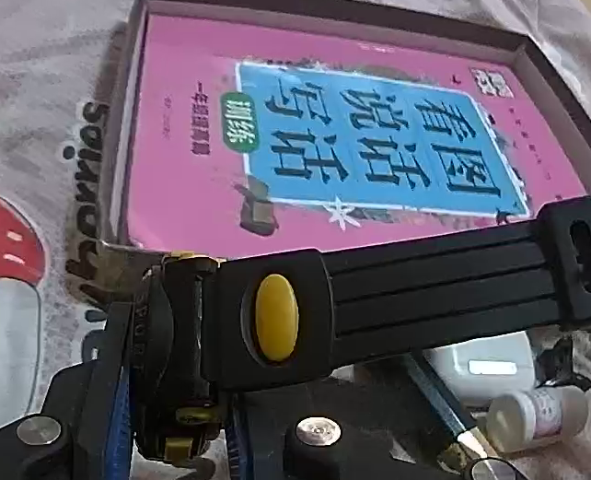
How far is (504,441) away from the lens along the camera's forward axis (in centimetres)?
21.0

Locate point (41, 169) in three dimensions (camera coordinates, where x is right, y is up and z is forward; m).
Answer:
(-0.113, 0.030, 0.236)

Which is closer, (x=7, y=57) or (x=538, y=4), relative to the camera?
(x=7, y=57)

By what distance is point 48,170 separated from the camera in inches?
9.35

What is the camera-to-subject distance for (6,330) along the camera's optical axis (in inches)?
7.33

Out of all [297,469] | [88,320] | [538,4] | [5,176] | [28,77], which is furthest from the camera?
[538,4]

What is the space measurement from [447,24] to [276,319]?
343 millimetres

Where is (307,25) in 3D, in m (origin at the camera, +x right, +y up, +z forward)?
(0.011, 0.137, 0.349)

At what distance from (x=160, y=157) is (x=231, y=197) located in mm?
38

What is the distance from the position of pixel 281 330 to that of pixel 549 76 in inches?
13.88

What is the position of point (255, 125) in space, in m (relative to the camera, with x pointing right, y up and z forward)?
(-0.020, 0.057, 0.283)

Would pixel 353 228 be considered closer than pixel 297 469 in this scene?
No

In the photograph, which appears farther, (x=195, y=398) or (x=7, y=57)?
(x=7, y=57)

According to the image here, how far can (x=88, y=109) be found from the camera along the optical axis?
26.8 cm

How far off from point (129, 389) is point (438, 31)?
13.75 inches

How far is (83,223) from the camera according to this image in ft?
0.740

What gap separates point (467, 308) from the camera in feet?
0.289

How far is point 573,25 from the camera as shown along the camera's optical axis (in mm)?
490

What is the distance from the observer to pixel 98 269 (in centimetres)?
20.8

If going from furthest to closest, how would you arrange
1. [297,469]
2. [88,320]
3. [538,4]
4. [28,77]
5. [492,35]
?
[538,4] → [492,35] → [28,77] → [88,320] → [297,469]

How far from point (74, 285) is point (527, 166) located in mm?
263

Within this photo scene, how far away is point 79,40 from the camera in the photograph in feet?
0.975

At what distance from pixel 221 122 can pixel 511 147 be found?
179 mm
